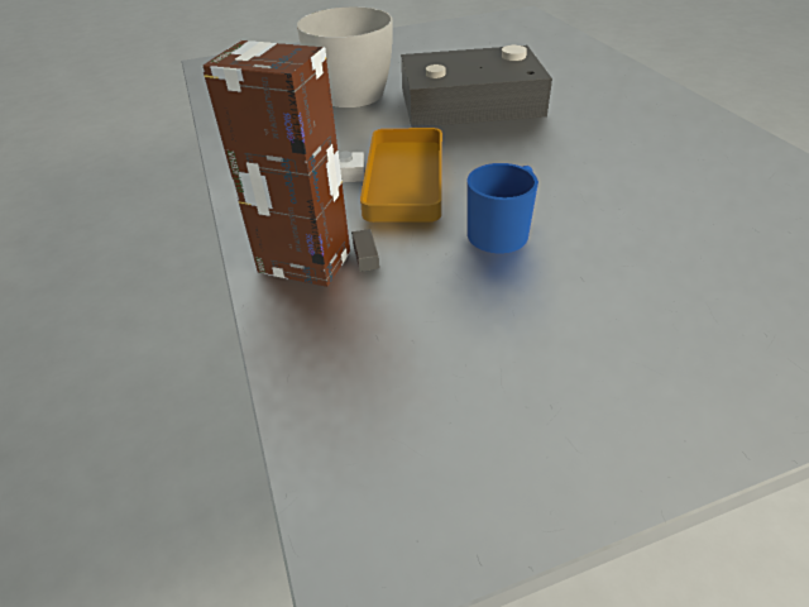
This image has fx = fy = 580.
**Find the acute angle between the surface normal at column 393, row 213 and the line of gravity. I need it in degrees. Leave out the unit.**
90

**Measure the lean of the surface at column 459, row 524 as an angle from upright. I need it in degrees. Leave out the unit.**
90

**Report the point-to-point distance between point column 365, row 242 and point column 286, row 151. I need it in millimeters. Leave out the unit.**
159

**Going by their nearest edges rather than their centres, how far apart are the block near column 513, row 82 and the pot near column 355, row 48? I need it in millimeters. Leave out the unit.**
17

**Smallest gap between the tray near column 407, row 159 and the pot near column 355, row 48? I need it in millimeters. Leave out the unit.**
128

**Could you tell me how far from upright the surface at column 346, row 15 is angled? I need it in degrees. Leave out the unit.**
2

